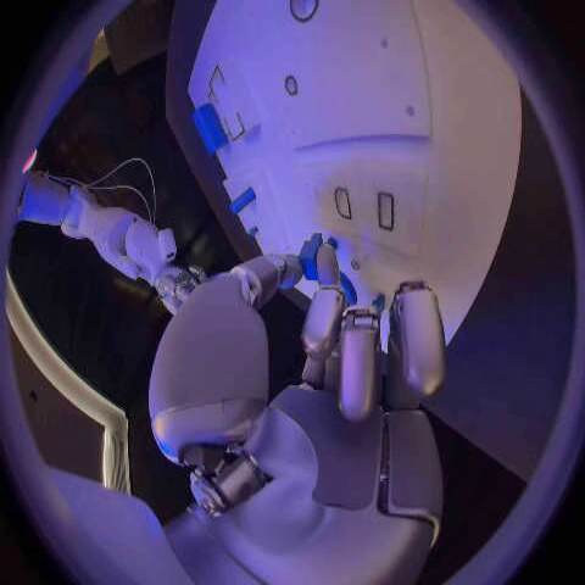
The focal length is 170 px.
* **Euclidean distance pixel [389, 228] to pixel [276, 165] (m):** 0.129
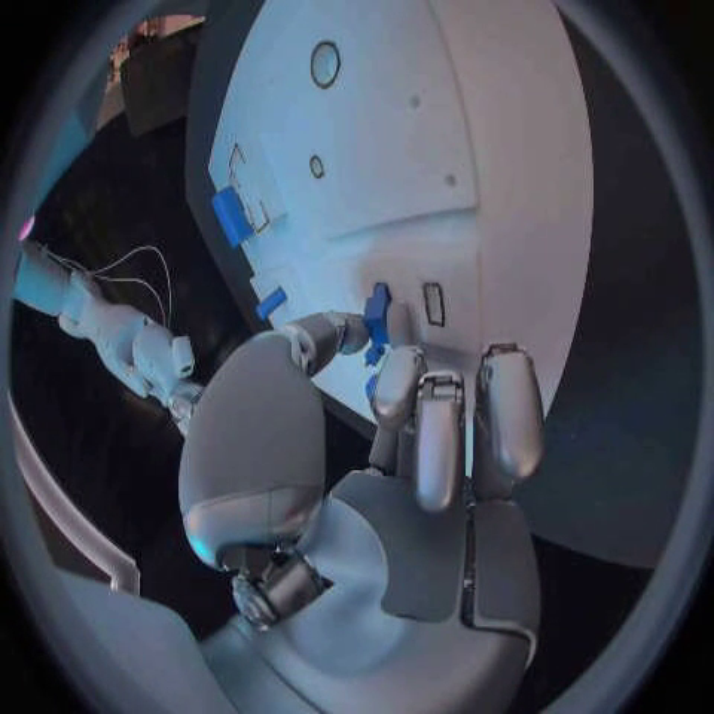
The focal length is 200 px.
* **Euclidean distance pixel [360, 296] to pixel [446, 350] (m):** 0.070
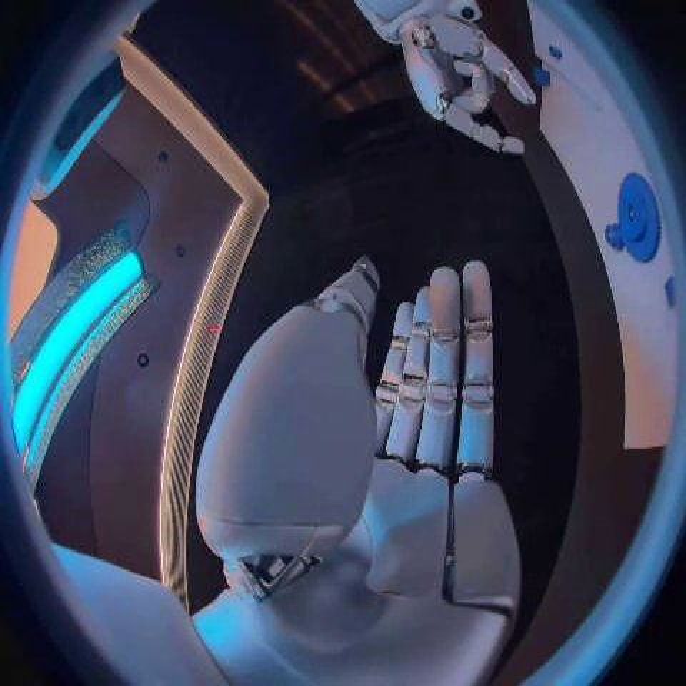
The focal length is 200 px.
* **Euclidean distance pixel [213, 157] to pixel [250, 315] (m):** 1.161
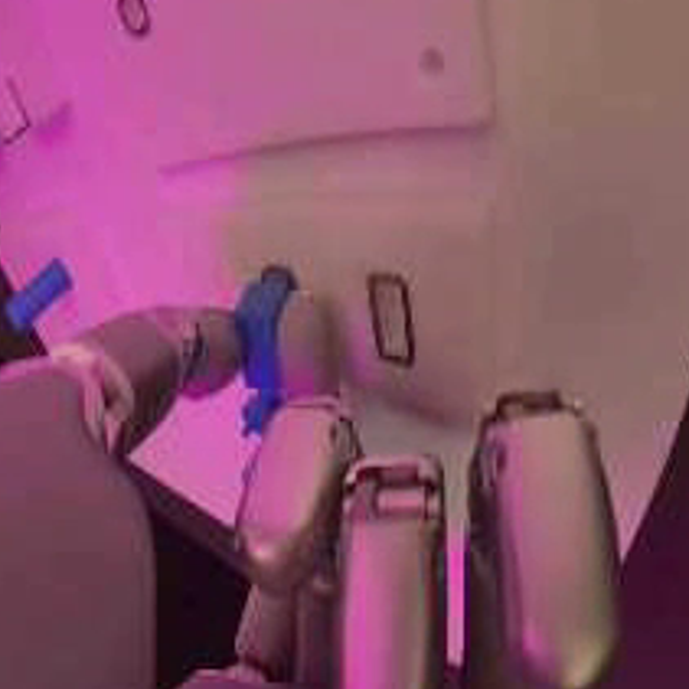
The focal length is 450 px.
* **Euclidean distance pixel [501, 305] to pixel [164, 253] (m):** 0.123
